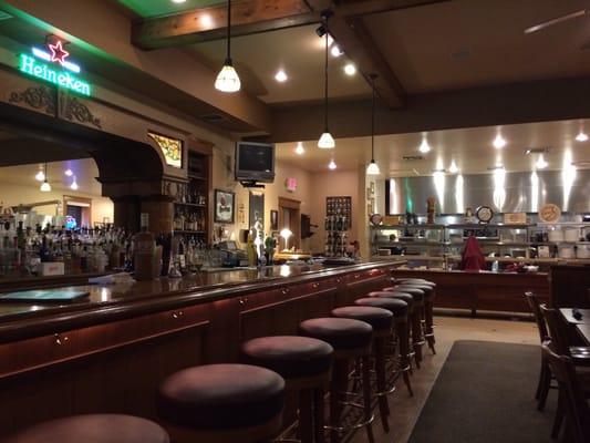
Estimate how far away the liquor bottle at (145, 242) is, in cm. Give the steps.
Edges: (144, 213), (143, 280)
Physical size: about 35.9 cm
Size in pixels = sqrt((144 - 143)^2 + (280 - 213)^2) = 67 px
Focal length: about 490 px
Depth = focal length * physical size / size in pixels = 490 * 35.9 / 67 = 262.6 cm
